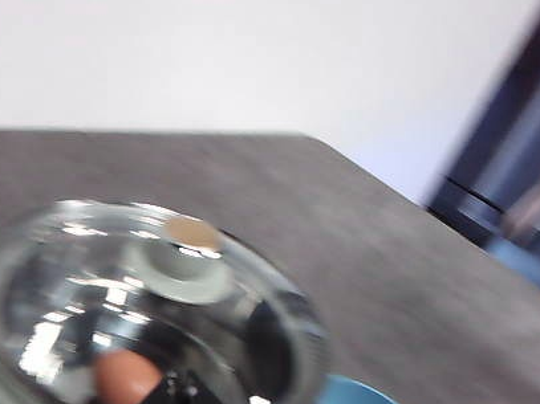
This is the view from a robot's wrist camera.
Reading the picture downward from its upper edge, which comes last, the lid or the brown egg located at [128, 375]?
The brown egg
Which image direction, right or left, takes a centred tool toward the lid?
Left
